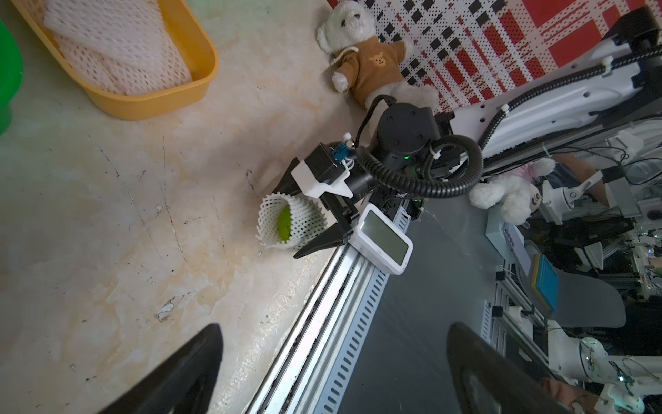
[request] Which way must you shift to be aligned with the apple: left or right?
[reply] left
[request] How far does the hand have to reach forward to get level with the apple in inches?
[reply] 8.6
